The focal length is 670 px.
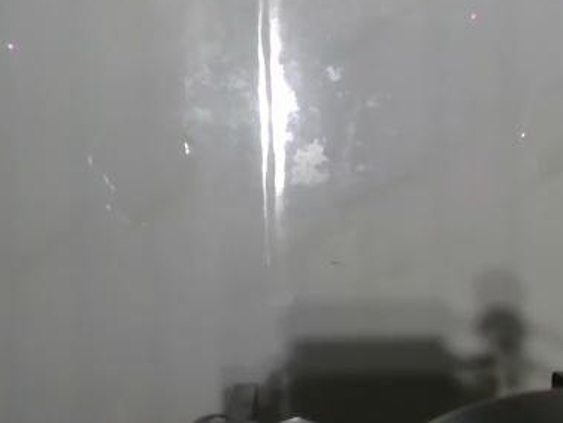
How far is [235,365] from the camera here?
0.429 m

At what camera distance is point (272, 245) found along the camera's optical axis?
42.9 centimetres

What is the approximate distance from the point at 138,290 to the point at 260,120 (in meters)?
0.133

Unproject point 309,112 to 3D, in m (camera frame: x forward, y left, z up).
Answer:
(0.429, -0.018, 0.062)

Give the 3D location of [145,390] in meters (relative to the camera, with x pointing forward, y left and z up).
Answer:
(0.429, 0.087, -0.114)

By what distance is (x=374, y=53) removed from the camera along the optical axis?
0.429 m

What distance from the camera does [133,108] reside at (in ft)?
1.406

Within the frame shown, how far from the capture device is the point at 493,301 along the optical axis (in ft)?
1.409

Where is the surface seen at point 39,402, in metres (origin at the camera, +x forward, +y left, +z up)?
(0.429, 0.154, -0.122)

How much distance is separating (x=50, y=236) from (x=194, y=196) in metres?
0.095

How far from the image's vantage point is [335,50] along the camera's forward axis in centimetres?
42.9

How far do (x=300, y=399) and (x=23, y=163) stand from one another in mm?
231

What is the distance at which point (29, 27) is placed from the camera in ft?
1.405

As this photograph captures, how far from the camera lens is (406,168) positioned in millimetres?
430

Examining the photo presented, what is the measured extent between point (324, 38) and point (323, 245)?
0.131 m

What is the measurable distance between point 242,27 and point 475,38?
147 millimetres

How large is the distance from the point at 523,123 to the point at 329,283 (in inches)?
6.26

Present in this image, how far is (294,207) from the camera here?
42.9 cm
